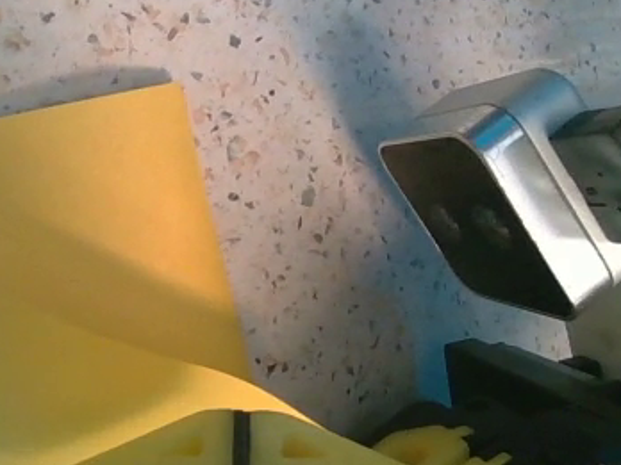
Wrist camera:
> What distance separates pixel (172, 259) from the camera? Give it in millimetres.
about 132mm
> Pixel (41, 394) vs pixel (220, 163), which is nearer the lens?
pixel (41, 394)
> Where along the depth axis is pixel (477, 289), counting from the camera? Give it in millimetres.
about 157mm
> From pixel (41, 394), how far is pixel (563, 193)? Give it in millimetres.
about 95mm
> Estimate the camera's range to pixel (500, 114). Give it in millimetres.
about 123mm
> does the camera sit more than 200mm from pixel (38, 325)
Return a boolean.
false
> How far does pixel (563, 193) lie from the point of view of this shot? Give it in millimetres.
about 124mm
